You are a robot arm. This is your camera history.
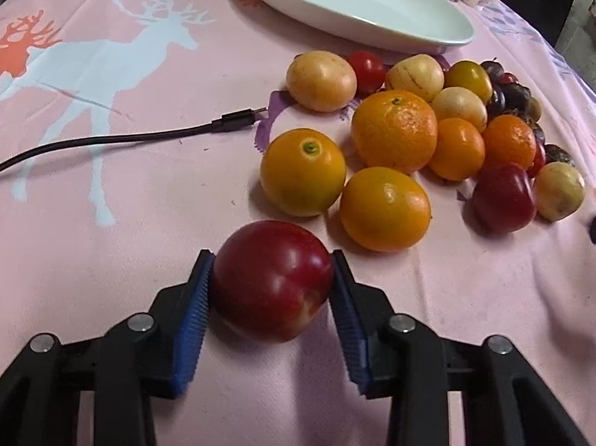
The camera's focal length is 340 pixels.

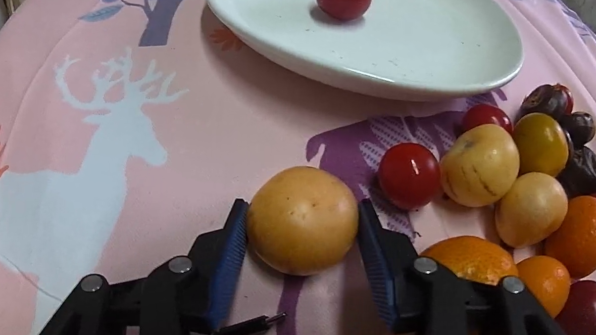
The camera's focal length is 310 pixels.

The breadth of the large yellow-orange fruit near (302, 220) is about 1.6 inches.
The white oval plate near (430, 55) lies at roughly 8.0 inches from the camera.
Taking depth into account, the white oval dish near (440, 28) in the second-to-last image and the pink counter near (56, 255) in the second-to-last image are 15.6 inches apart.
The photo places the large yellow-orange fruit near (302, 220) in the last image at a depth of 4.0 inches.
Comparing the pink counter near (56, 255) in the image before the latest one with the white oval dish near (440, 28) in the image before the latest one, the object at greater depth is the white oval dish.
